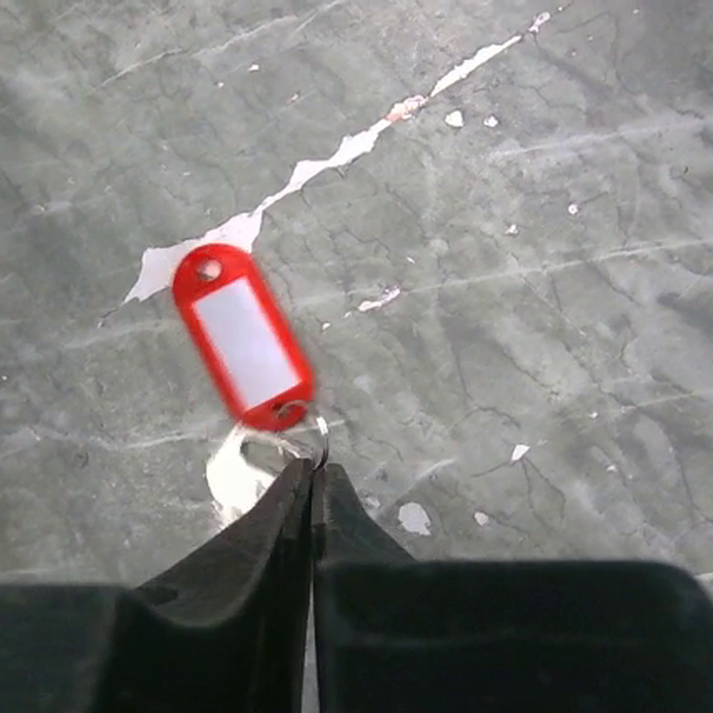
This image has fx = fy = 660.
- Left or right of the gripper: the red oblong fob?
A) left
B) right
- A)
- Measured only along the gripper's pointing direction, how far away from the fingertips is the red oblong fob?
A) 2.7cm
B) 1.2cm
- A)
